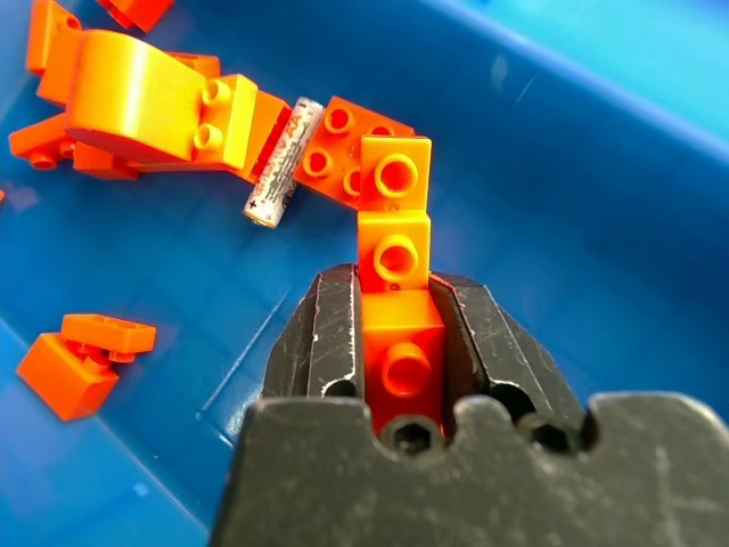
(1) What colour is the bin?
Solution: Blue
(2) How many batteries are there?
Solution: One
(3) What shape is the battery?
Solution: Cylindrical
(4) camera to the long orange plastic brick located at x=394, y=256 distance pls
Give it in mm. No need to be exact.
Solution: 105
